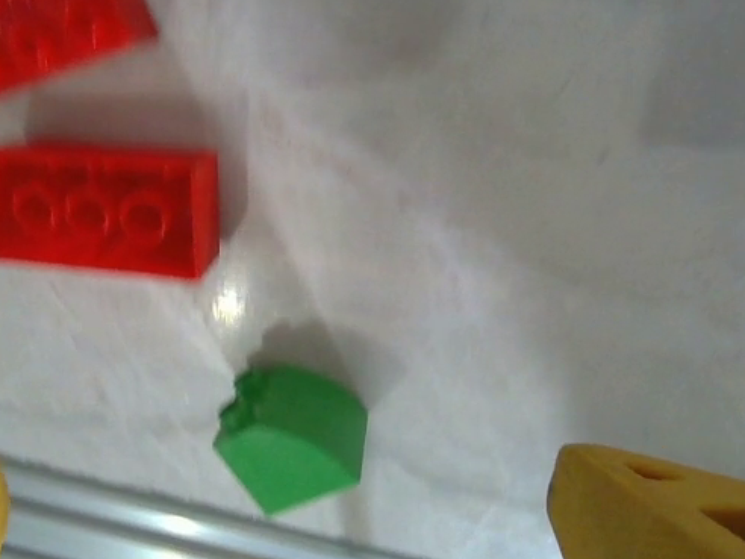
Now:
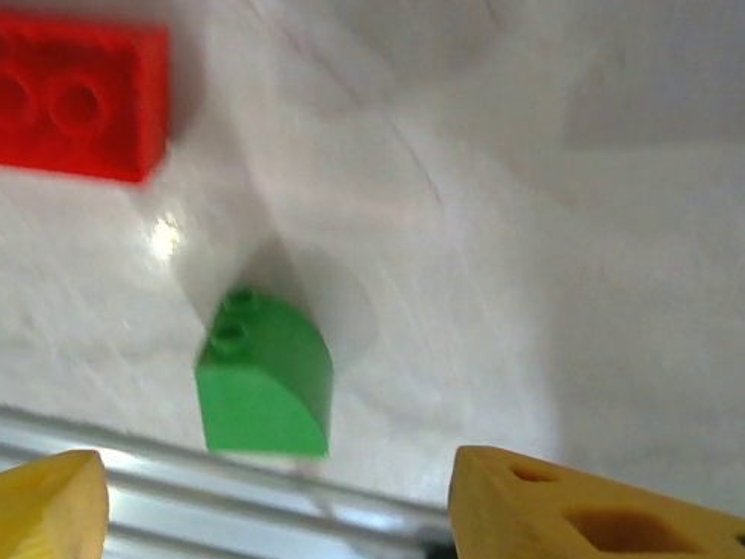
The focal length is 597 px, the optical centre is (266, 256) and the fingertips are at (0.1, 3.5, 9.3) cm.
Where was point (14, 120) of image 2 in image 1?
[93, 231]
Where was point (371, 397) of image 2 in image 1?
[410, 463]
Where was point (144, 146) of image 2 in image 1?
[198, 248]
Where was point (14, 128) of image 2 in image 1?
[93, 237]
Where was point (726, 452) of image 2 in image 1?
out of view
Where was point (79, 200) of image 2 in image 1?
[146, 293]
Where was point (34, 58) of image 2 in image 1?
[110, 182]
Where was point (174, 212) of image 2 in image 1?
[226, 301]
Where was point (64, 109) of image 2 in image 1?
[133, 221]
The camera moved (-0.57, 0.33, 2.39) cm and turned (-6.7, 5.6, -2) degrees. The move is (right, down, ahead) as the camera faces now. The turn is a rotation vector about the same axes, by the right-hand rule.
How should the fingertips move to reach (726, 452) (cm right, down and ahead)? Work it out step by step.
Match in image 1: out of view, so can't triangulate
Estimated depth: about 16.9 cm
Right of the camera: about 13.2 cm
Down from the camera: about 5.6 cm
Offset = (right, down, depth) - fingertips = (13.2, 5.6, 16.9) - (0.1, 3.5, 9.3) = (13.1, 2.1, 7.6) cm
Between the fingers? no
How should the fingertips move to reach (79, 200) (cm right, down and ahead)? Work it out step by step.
Match in image 1: (146, 293)
Lens distortion: small
Corrected for the turn = (146, 293) rotated by (6.7, -5.6, 2) degrees = (84, 218)
Parallax in y = 218 - 200 = 18 px
Pixels from centre = 218 - 256 = -38 px
Depth = (focal length * move down - pixels from centre * move ahead) / parallax = (597 * 0.33 - (-38) * 2.39) / 18 = (197.01 - (-90.82)) / 18 = 287.83 / 18 = 16.0 cm
Right of the camera = (x - centre x) * depth / focal length = (79 - 266) * 16.0 / 597 = -5.0 cm
Down from the camera = (y - centre y) * depth / focal length = (200 - 256) * 16.0 / 597 = -1.5 cm
Offset = (right, down, depth) - fingertips = (-5.0, -1.5, 16.0) - (0.1, 3.5, 9.3) = (-5.1, -5.0, 6.7) cm
Between the fingers? no
